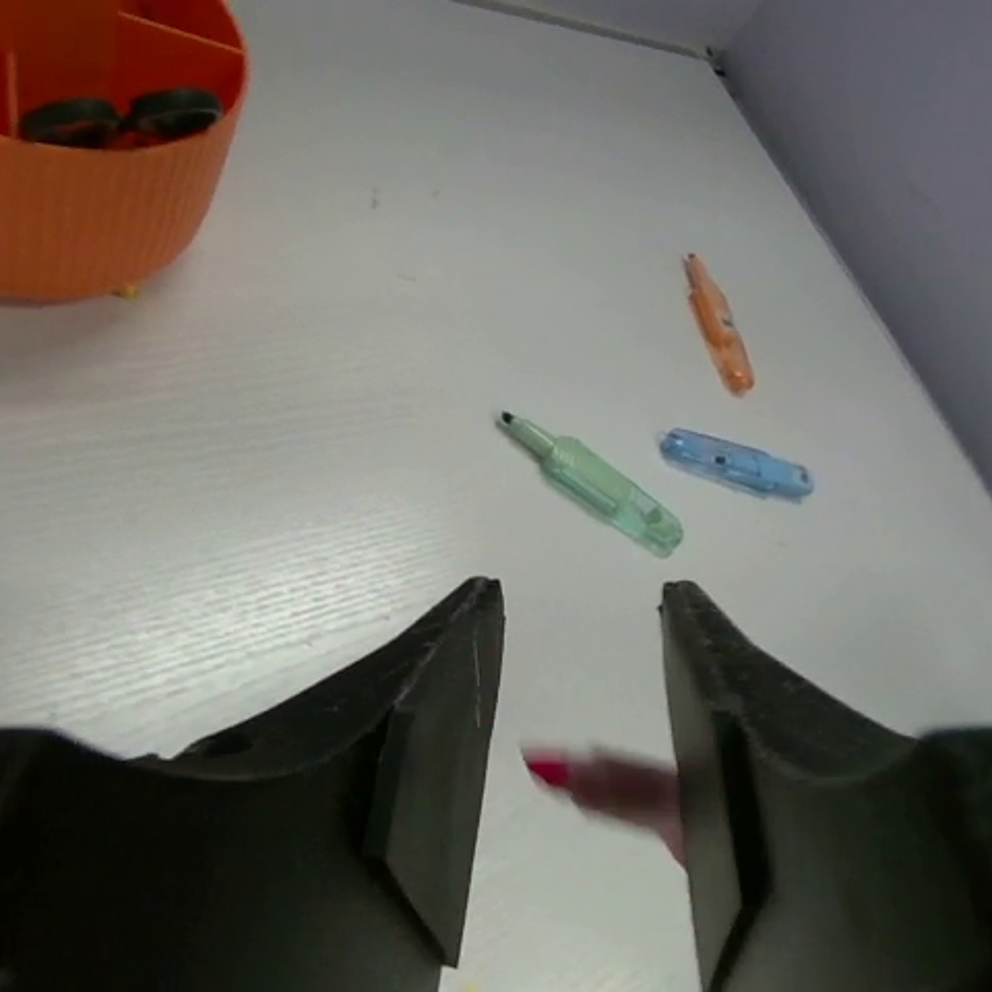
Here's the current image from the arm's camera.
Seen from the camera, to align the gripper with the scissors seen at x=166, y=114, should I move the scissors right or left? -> right
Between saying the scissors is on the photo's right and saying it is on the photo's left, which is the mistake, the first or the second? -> the first
